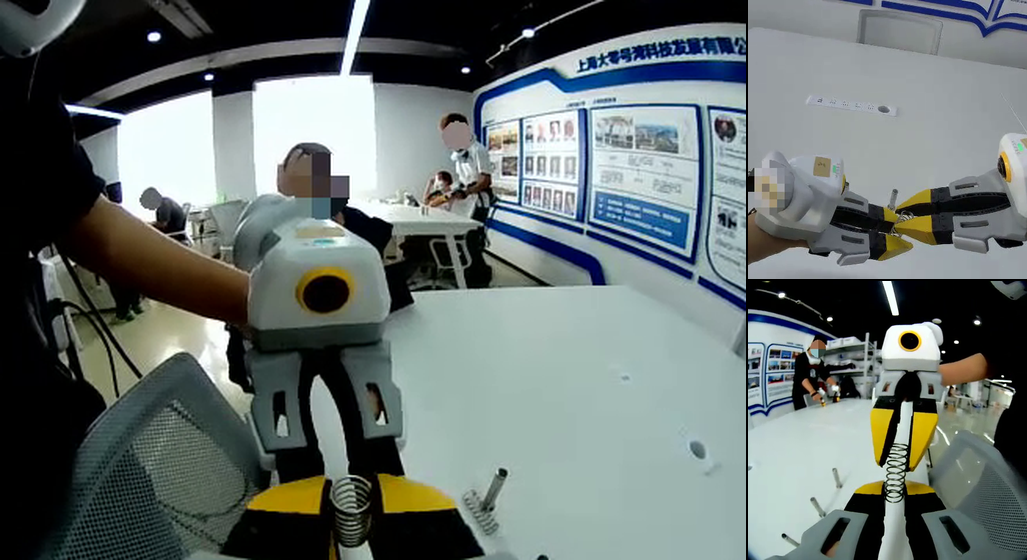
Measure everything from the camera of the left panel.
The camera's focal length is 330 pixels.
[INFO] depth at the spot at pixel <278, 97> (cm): 401.1
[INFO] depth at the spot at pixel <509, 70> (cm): 321.4
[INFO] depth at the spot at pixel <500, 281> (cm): 342.5
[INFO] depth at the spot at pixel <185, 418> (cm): 26.5
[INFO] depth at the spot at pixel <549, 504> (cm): 25.3
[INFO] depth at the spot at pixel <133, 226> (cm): 25.5
